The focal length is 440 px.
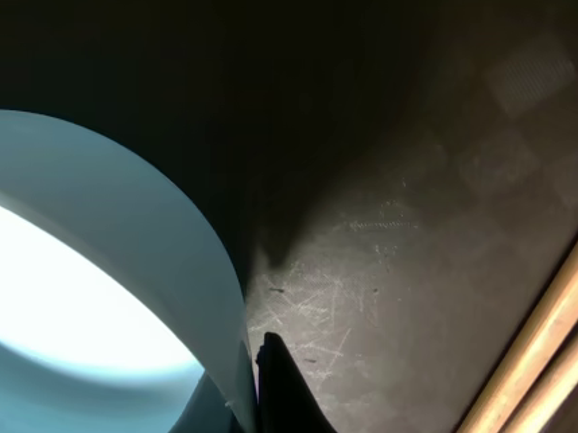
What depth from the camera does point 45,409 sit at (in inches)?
4.99

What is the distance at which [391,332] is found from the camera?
0.119 metres

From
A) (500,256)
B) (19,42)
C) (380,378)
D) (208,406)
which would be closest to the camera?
(208,406)

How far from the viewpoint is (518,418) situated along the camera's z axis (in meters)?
0.130

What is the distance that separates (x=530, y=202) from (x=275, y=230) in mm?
56

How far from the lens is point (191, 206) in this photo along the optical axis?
4.07 inches

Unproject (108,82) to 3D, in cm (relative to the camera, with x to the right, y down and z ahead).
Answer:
(-3.8, -2.8, 8.8)

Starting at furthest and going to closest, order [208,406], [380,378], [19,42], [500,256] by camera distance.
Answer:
[380,378], [500,256], [19,42], [208,406]

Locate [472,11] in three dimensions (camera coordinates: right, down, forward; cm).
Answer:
(3.2, -3.7, 8.1)

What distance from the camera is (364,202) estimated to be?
101 mm

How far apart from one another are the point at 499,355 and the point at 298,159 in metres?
0.077

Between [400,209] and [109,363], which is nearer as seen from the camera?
[400,209]

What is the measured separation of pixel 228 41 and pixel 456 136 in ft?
0.163

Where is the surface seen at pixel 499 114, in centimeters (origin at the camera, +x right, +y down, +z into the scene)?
(4.1, -2.0, 9.0)

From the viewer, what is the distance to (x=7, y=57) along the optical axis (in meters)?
0.086

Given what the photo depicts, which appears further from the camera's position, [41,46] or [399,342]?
[399,342]

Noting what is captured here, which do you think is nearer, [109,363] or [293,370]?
[293,370]

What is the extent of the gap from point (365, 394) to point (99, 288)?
0.082 meters

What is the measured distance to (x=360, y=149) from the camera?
0.310 ft

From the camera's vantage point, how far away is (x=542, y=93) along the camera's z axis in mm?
88

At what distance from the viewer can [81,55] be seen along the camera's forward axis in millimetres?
86

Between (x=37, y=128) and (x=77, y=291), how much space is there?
4.5 cm
